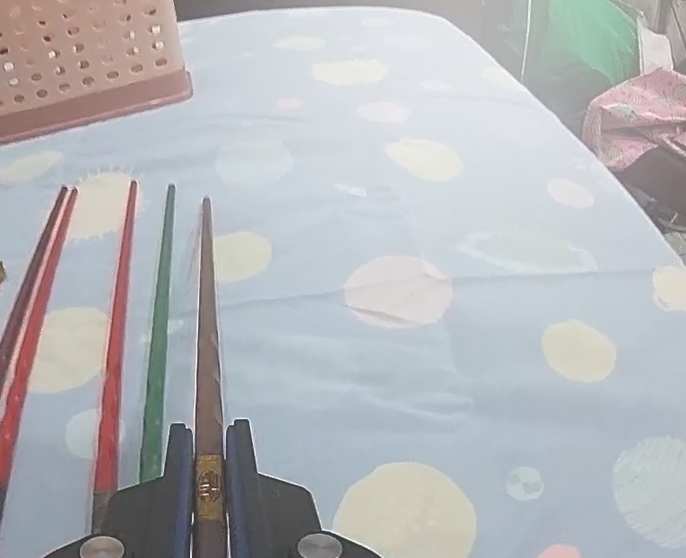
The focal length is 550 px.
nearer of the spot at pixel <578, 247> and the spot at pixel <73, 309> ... spot at pixel <73, 309>
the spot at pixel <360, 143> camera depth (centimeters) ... 34.4
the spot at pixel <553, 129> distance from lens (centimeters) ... 37.6
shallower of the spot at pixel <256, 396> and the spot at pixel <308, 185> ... spot at pixel <256, 396>
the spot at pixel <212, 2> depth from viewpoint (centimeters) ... 80.3
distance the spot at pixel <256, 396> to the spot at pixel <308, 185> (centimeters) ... 14.1
